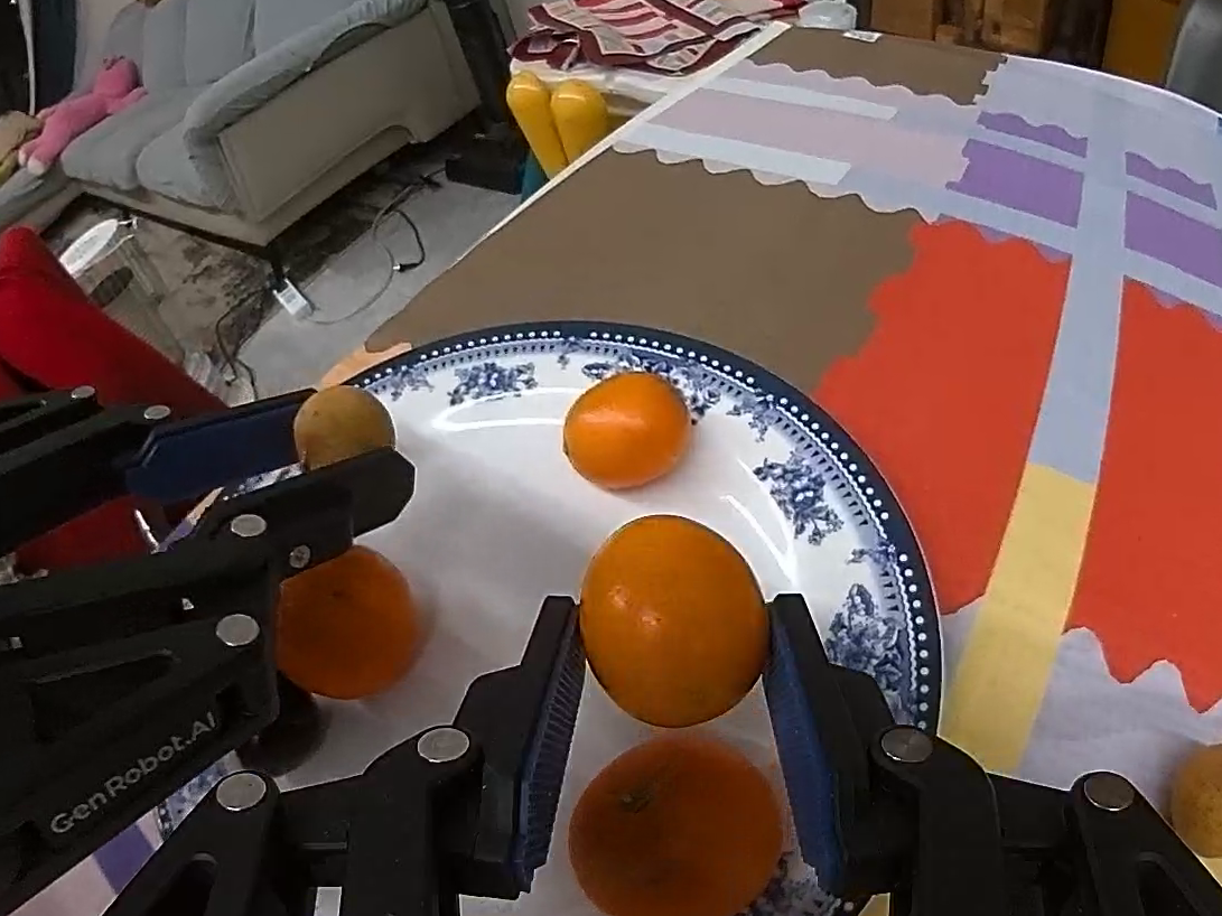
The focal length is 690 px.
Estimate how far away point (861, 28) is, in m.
1.03
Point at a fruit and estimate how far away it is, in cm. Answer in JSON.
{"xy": [671, 600], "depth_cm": 10.2}
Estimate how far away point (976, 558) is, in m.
0.17
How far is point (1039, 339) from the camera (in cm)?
22.7
